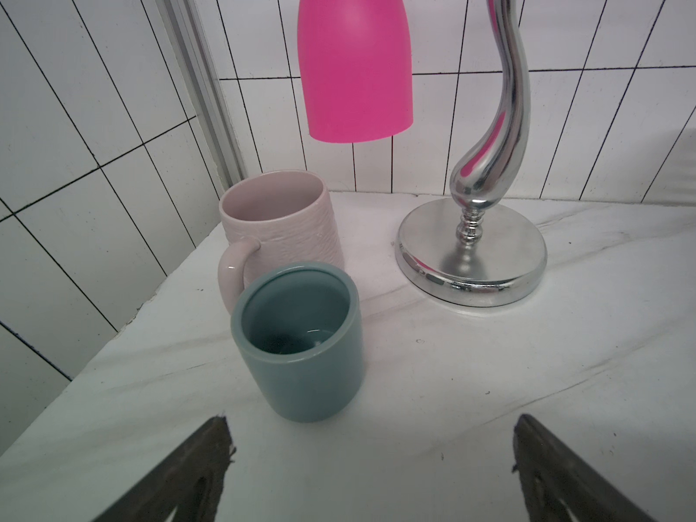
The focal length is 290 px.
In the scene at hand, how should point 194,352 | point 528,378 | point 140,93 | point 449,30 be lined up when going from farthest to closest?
point 140,93 → point 449,30 → point 194,352 → point 528,378

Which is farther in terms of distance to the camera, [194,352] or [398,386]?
[194,352]

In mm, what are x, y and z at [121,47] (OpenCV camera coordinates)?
(-241, -213, 324)

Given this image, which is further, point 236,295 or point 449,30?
point 449,30

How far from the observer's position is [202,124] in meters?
0.42

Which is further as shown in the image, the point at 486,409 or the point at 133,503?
the point at 486,409

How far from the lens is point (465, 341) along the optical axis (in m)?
0.22

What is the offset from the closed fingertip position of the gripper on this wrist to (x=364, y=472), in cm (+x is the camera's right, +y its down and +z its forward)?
(0.5, 6.0, 6.7)

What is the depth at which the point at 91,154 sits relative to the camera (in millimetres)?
300

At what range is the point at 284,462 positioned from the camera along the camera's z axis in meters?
0.17

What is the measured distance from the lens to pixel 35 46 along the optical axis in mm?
253

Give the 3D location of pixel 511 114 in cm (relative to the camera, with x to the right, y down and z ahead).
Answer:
(11.8, -9.9, 20.6)

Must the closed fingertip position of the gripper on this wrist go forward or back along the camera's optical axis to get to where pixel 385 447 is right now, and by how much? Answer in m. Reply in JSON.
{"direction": "forward", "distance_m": 0.076}

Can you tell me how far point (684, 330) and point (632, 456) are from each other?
123 millimetres

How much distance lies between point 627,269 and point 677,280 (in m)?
0.04

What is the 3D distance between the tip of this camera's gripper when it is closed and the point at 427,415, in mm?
107

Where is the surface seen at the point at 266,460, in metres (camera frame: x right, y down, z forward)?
(-0.046, 0.107, 0.169)

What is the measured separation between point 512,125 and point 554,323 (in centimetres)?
14.6

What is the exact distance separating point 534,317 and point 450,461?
0.13 metres

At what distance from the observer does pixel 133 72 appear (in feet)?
1.11

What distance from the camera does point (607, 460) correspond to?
6.16 inches

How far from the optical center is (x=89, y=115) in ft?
0.97

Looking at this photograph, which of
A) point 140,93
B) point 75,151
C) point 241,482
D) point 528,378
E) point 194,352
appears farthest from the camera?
point 140,93

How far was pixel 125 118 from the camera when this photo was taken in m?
0.33

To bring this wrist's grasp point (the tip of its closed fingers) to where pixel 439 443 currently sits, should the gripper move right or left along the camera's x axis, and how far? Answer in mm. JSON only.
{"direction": "right", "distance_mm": 50}

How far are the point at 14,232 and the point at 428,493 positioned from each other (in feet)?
1.14

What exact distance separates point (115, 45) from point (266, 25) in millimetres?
159
